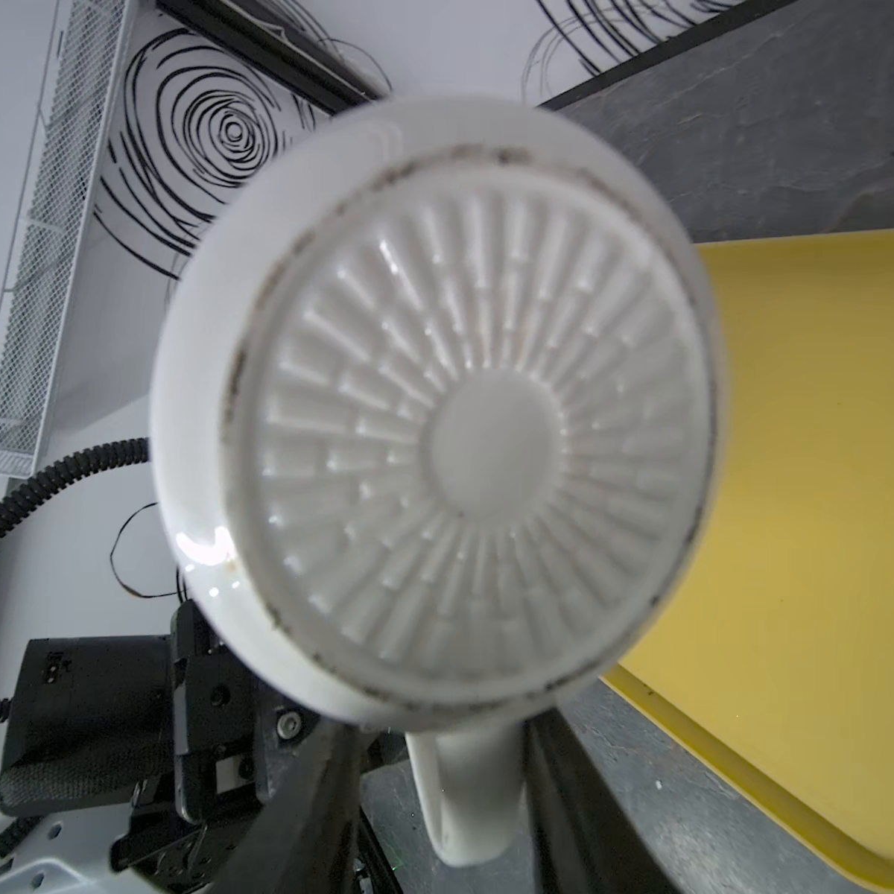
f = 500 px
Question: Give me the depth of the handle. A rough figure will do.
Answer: Estimated at 9 cm.

